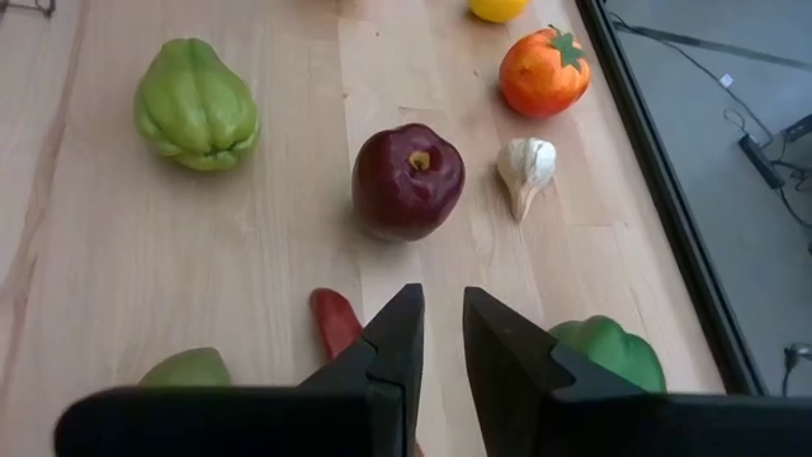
- Assuming camera axes x right, y down, z forward, what's the position vector of the dark red apple with respect to the gripper fingertips, in centimetres?
= (-1.0, -5.4, 13.2)
- Measured from the gripper fingertips, where does the green pepper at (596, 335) sit? Use centimetres and the camera axes x right, y down, z forward, and give x, y, z.
= (10.5, 4.7, 14.3)
